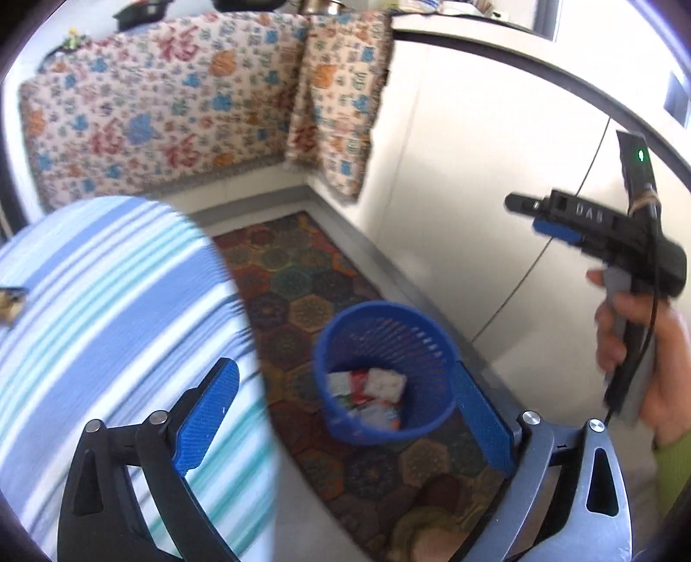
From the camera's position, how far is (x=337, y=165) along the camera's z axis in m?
0.777

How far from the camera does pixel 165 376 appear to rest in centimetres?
15.4

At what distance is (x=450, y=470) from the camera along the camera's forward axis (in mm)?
485

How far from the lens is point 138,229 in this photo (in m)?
0.252

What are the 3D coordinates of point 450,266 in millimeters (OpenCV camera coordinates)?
(258, -50, 616)

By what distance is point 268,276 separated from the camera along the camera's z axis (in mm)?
836

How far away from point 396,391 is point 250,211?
879 mm

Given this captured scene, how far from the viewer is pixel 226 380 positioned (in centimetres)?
9.4

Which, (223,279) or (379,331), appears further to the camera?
(379,331)

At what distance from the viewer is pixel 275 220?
1.044m

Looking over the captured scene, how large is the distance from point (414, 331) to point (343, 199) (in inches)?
20.20

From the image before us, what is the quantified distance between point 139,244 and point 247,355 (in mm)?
195

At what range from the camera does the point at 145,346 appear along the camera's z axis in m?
0.168

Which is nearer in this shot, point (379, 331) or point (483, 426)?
point (483, 426)

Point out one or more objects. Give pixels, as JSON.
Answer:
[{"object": "striped tablecloth", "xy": [108, 311]}, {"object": "blue basket", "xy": [328, 376]}]

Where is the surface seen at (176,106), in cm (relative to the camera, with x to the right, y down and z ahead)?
(-48.8, -52.5, 53.7)

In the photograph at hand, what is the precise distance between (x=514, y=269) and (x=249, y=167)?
2.895 ft

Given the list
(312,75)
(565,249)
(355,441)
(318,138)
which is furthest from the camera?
(318,138)
